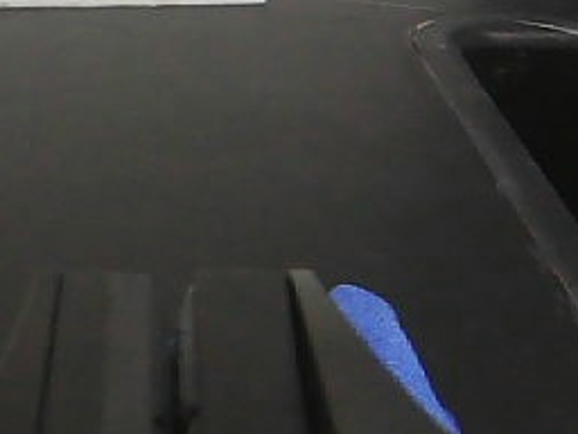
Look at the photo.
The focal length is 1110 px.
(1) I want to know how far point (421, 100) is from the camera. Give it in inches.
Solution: 24.2
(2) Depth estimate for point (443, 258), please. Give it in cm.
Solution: 48.4
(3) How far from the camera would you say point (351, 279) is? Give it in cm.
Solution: 46.6
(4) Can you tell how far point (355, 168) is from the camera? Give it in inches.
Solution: 21.5
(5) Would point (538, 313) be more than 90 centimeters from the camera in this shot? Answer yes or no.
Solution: no
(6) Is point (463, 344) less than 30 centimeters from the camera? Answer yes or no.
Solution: no
